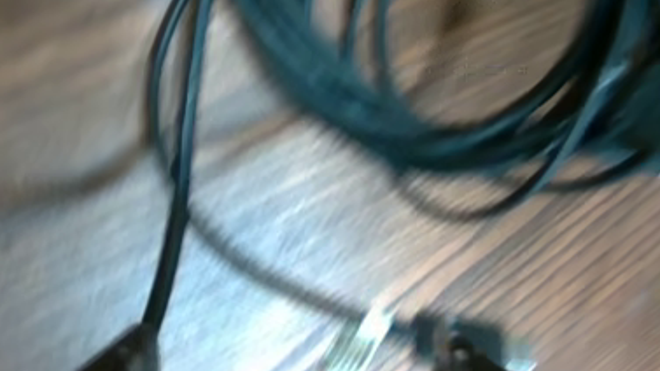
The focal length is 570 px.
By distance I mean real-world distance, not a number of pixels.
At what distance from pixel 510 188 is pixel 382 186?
56 millimetres

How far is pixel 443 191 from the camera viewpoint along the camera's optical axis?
205mm

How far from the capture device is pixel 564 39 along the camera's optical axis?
202mm

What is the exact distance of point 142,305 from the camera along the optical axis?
0.561 feet

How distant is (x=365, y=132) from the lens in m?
0.180

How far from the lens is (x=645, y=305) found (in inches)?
11.29

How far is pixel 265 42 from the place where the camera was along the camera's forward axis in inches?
6.16

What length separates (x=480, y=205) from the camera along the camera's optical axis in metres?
0.215

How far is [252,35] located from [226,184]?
4.4 cm

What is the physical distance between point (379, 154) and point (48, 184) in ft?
0.325

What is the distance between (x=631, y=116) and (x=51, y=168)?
142 millimetres

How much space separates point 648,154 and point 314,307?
0.114 m

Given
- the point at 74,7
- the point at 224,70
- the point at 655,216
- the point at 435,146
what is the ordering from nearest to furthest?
the point at 74,7, the point at 224,70, the point at 435,146, the point at 655,216

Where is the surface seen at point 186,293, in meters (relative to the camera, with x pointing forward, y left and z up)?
(0.176, 0.045, -0.033)

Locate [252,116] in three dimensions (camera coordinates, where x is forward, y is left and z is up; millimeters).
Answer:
(163, 22, 20)

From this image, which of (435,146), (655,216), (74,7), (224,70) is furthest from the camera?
(655,216)

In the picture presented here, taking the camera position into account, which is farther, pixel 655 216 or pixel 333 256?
pixel 655 216

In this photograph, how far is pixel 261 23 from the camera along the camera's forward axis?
0.154m

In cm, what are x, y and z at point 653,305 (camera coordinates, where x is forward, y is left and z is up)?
(29.0, -16.0, -5.9)

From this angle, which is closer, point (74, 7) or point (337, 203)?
point (74, 7)

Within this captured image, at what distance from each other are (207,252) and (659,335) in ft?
0.819

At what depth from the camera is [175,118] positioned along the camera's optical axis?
15.4 cm

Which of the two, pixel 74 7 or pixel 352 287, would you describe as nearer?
pixel 74 7
